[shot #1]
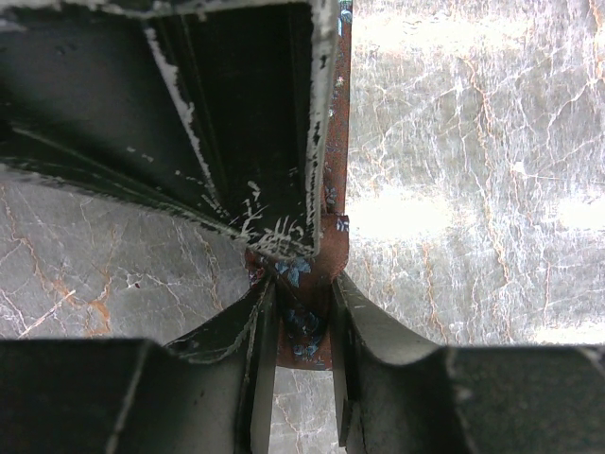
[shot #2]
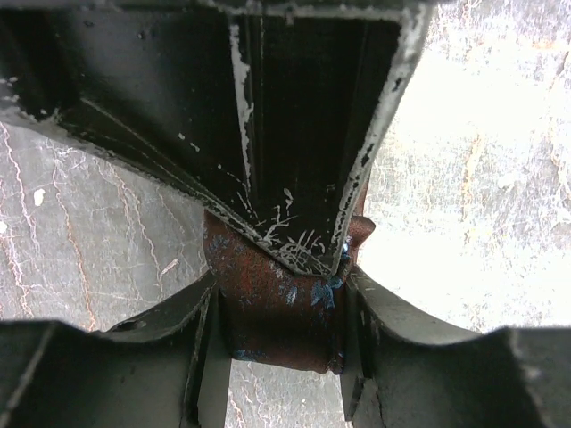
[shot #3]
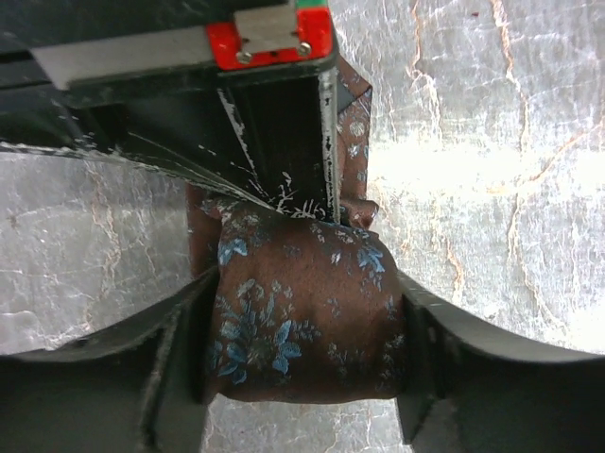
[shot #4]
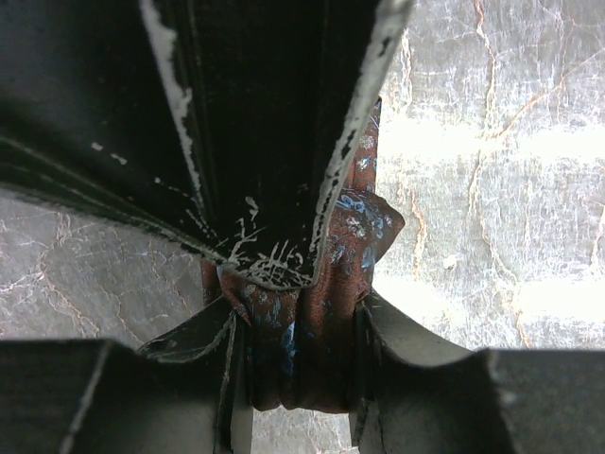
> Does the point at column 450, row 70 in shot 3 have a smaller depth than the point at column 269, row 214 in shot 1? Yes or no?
no
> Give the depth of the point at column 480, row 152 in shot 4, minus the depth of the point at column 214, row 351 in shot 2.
7.3 centimetres
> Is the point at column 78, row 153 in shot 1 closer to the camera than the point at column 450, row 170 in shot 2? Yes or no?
yes
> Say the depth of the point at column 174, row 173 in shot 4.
about 6.2 centimetres
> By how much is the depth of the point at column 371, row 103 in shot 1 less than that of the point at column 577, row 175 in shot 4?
3.8 centimetres
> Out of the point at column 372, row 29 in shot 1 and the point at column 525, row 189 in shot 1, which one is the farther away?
the point at column 525, row 189 in shot 1
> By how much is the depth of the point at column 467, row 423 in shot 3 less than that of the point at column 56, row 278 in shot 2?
9.3 centimetres
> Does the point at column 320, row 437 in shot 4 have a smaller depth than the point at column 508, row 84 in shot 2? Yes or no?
no
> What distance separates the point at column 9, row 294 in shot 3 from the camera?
about 15.6 centimetres
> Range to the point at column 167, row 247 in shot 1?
about 15.0 centimetres
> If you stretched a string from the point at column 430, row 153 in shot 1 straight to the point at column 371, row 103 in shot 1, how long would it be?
about 3.1 centimetres
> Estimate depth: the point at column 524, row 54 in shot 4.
about 16.7 centimetres
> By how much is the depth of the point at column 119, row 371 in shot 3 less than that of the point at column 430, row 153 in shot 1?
8.1 centimetres
